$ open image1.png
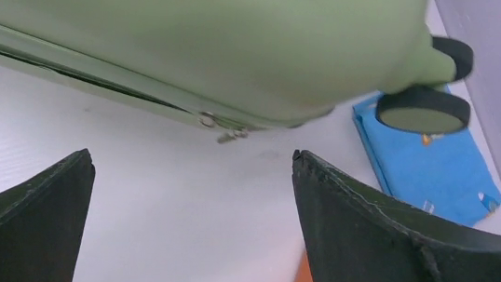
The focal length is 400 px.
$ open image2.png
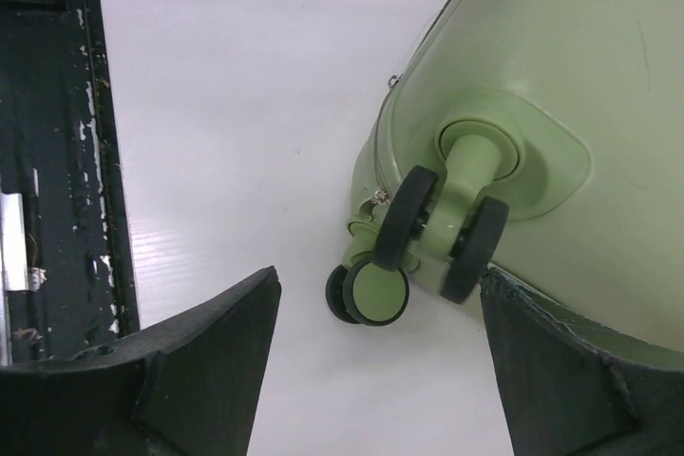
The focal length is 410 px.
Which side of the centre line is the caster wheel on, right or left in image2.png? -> Right
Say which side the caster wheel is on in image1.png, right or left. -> Right
